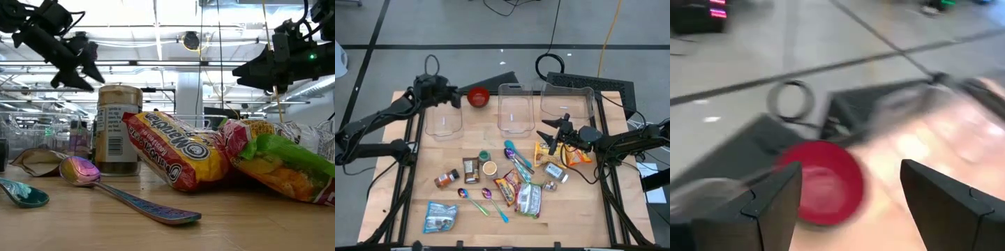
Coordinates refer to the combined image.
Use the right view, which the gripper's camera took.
- the red bowl at 824,182 depth estimate: 28.8 centimetres.
- TCP lateral offset to the red bowl at 824,182: Left 1.7 centimetres.
